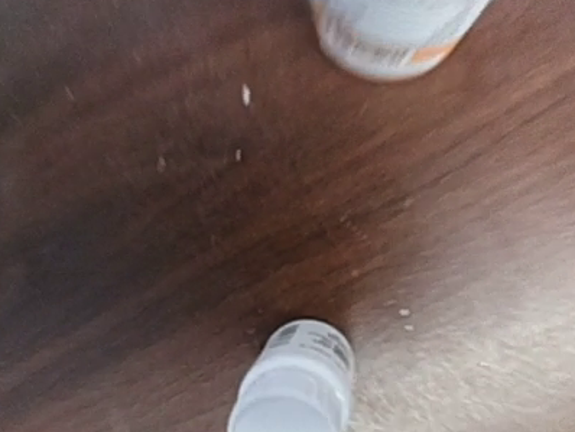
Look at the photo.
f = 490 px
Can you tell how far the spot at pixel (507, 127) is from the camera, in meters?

That's 0.159 m.

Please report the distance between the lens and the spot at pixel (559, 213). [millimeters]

Around 157 mm.

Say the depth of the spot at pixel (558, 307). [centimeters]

Approximately 15.8 cm.

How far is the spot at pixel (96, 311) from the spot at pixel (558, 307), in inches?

I get 7.0 in.

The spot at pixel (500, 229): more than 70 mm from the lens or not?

yep

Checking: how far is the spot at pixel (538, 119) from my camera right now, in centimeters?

I'd say 15.7 cm.

